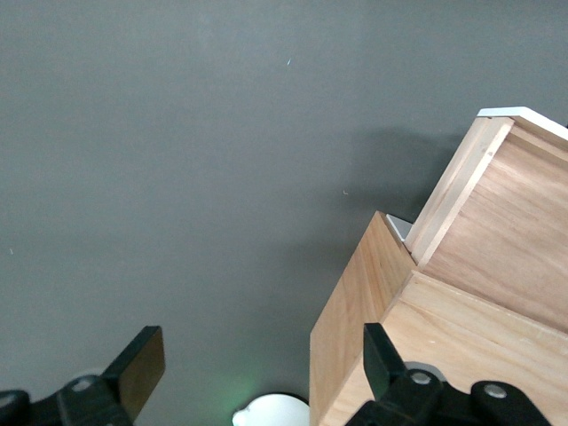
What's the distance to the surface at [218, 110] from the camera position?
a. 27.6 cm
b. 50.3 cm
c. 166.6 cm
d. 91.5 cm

b.

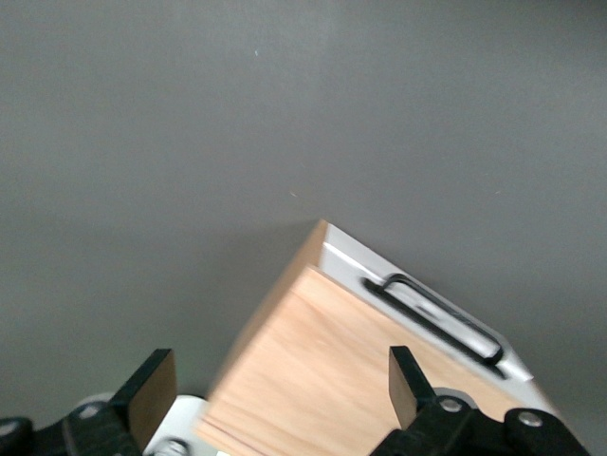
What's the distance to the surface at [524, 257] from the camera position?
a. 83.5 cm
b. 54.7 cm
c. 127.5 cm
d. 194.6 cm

b.

